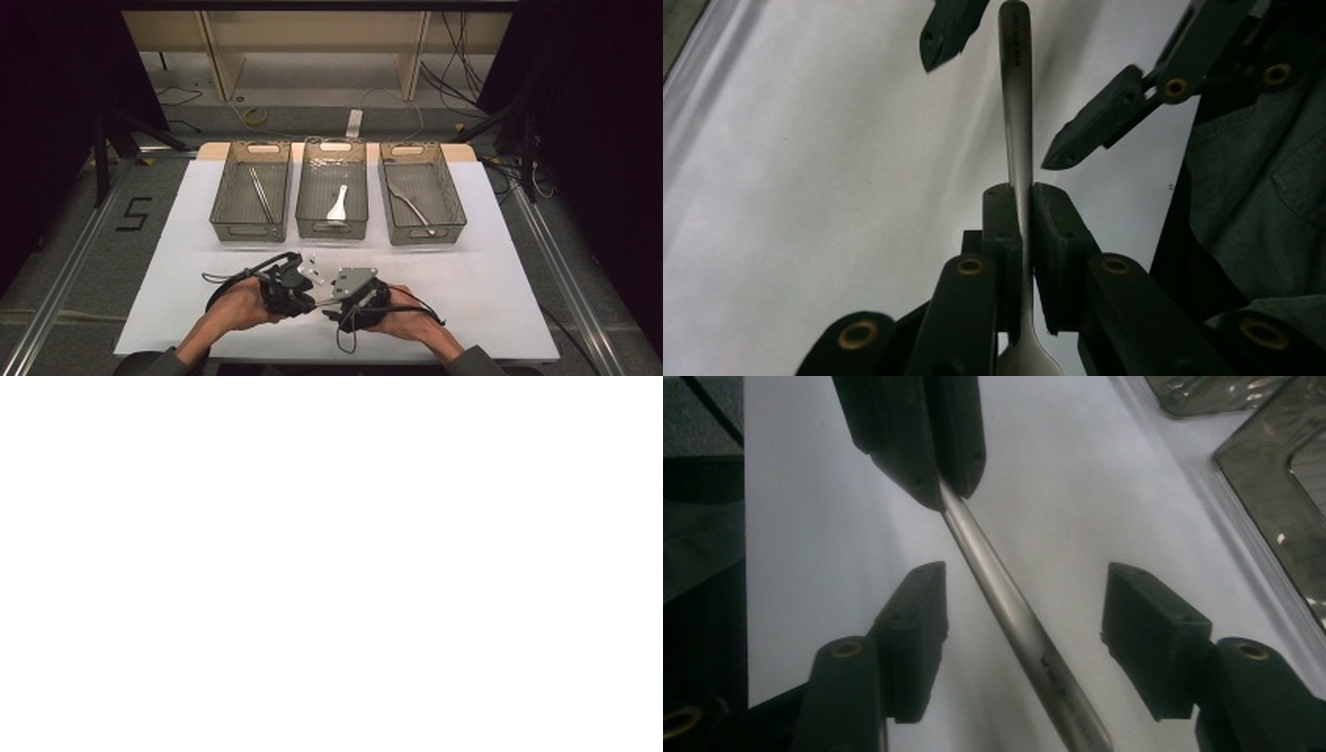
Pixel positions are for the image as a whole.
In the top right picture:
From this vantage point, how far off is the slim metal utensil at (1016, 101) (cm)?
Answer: 10.1 cm
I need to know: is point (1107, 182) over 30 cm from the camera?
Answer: No
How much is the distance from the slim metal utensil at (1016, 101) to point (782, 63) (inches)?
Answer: 5.5 in
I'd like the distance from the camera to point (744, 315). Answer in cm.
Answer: 15.5 cm
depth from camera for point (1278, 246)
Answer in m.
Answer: 0.219 m
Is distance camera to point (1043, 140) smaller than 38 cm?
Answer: Yes
